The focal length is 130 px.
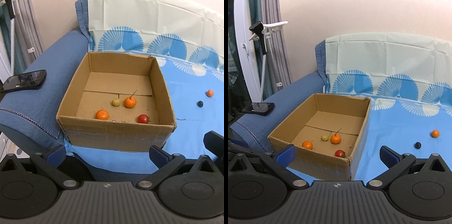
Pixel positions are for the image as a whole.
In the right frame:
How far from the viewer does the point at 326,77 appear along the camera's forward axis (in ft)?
2.843

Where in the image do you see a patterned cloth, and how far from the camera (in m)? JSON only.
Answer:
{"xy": [399, 68], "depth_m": 0.683}

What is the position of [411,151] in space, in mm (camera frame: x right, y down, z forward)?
(274, 150, 423)

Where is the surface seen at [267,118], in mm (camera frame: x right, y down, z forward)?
(-277, 23, 440)

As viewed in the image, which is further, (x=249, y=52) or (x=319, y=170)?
(x=249, y=52)

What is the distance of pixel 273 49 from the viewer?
89.3 centimetres

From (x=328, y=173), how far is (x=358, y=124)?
27.3cm

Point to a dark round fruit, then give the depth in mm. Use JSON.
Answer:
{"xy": [417, 144], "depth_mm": 425}

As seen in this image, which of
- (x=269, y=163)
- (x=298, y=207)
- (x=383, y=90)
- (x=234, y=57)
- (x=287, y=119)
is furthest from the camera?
(x=234, y=57)

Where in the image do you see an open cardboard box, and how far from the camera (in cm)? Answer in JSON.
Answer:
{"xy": [322, 163], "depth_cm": 32.2}

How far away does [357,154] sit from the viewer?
34.1 cm

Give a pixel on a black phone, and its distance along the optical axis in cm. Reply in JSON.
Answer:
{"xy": [258, 107], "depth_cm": 45.9}

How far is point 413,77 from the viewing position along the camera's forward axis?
0.671 metres

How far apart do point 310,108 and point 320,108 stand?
6.5cm

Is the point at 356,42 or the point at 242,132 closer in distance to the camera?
the point at 242,132

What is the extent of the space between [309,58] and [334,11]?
46.5cm

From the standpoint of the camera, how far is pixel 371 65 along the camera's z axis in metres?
0.734

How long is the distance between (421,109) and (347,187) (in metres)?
0.754

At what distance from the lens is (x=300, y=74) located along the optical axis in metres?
1.153

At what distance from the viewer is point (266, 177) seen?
0.178 ft

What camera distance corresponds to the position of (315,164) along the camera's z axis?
334 millimetres
